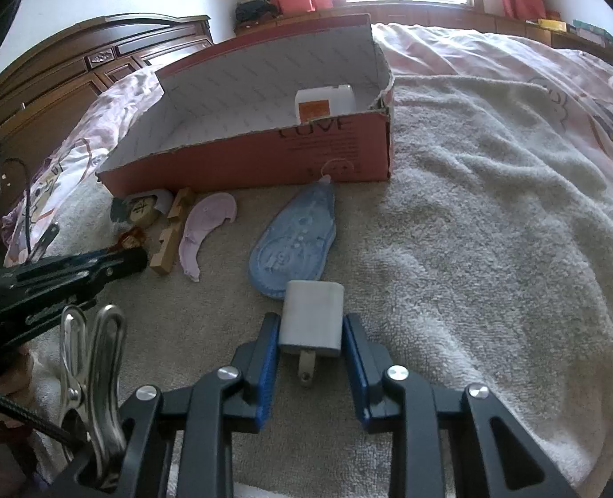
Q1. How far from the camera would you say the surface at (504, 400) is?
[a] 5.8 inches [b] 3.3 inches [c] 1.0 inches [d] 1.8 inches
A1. [b]

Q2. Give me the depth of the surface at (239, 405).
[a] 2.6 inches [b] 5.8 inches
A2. [a]

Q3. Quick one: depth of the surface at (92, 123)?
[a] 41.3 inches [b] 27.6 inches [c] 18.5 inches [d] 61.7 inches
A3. [c]

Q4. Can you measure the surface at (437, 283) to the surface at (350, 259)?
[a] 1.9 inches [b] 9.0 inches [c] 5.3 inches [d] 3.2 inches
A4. [a]

